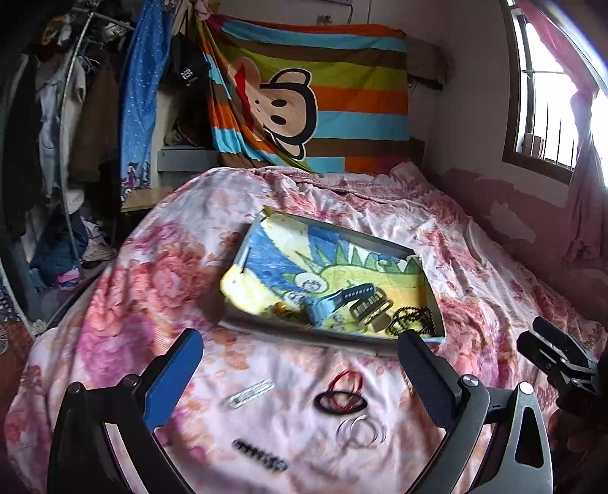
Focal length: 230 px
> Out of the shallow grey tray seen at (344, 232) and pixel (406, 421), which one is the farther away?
the shallow grey tray seen at (344, 232)
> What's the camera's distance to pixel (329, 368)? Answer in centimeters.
approx. 26.6 centimeters
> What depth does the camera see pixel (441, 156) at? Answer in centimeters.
approx. 143.6 centimeters
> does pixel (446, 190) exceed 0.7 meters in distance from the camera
yes
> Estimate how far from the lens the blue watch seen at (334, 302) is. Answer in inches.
approx. 12.0 inches
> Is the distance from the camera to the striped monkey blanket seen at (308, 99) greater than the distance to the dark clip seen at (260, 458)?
yes
